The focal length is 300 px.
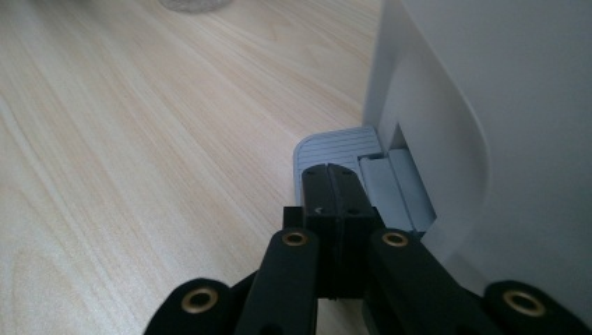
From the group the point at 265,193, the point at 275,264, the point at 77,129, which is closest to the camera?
the point at 275,264

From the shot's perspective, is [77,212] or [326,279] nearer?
[326,279]

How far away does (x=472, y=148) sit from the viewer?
0.058 m

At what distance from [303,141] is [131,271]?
80mm

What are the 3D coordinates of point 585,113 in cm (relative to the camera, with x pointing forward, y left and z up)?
(3.7, -3.6, 0.7)

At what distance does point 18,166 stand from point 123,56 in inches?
3.63

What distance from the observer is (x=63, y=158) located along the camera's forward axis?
14.2 centimetres

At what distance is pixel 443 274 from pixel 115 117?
0.167 meters

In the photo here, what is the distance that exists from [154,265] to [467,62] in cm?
11.6

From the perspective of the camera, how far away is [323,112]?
0.164 m

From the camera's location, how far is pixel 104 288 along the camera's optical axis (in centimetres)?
10.7

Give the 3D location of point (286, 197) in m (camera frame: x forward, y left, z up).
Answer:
(0.131, 0.004, -0.013)

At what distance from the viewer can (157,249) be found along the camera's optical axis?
116 millimetres

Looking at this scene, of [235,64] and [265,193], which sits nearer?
[265,193]

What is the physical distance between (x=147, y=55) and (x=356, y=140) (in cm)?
15.6

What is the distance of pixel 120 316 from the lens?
10.1 centimetres

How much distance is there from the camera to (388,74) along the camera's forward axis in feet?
0.361

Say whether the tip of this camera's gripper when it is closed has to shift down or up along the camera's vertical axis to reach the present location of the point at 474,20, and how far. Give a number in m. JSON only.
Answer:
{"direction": "up", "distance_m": 0.032}

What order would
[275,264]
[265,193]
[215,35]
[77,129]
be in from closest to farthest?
[275,264]
[265,193]
[77,129]
[215,35]

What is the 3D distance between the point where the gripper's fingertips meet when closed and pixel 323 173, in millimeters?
21

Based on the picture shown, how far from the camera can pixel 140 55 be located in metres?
0.196

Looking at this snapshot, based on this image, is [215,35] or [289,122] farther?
[215,35]

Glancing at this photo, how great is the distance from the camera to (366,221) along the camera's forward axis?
72mm

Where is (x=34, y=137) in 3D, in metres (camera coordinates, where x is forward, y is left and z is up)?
(0.150, 0.130, 0.015)

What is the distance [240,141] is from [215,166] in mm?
19

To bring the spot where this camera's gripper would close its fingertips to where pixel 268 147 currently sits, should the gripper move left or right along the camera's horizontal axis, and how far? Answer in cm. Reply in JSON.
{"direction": "left", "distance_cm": 2.2}

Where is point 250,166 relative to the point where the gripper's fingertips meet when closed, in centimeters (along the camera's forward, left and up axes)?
(2.9, 3.0, 0.7)
